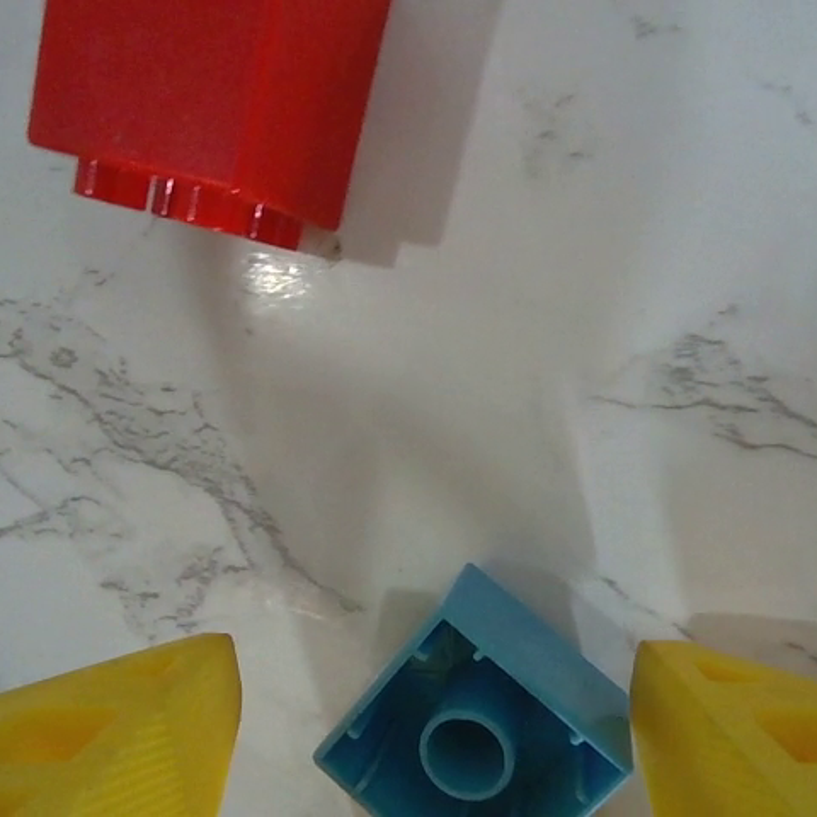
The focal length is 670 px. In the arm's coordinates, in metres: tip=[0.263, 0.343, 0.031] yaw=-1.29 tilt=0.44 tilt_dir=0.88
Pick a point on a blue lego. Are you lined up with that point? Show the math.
Blue lego: at (487, 722)
Going straight down, the gripper lands at: (436, 672)
Gap right in the picture ≈ 0.009 m
Gap up in the picture ≈ -0.002 m
Picture right, in the arm's axes = (cos(yaw), sin(yaw)) = (cos(-1.29), sin(-1.29)) = (0.277, -0.961)
Picture up, in the arm's axes = (-sin(yaw), cos(yaw)) = (0.961, 0.277)
Move = gap right × picture right + gap up × picture up = 0.009 × (0.277, -0.961) + (-0.002) × (0.961, 0.277) = (0.001, -0.009) m
Target = tip + move = (0.263, 0.343) + (0.001, -0.009) = (0.264, 0.334) m
Distance to move = √(0.001² + (-0.009)²) = 0.009 m
Lined up (within 0.02 m)? 0.009 < 0.02, so yes
